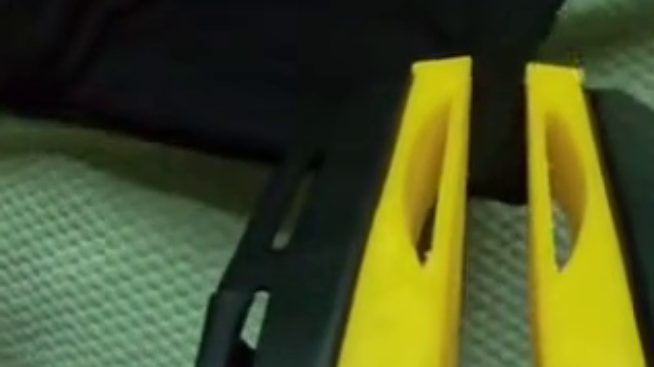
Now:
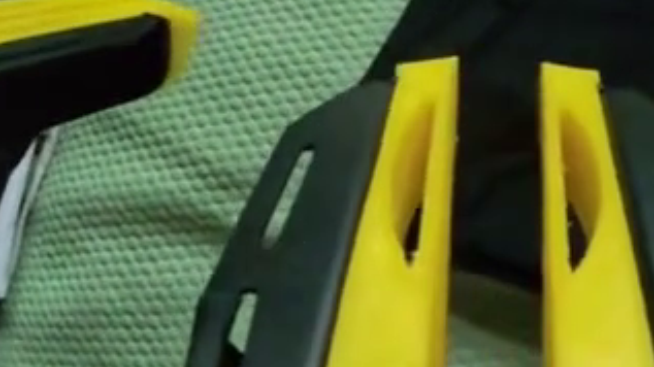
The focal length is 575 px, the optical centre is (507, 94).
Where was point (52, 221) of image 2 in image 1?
out of view
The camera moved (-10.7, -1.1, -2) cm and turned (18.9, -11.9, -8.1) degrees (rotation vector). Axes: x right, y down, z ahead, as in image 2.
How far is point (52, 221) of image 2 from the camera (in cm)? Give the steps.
In image 1: out of view, so can't triangulate
Estimated depth ≈ 25.8 cm
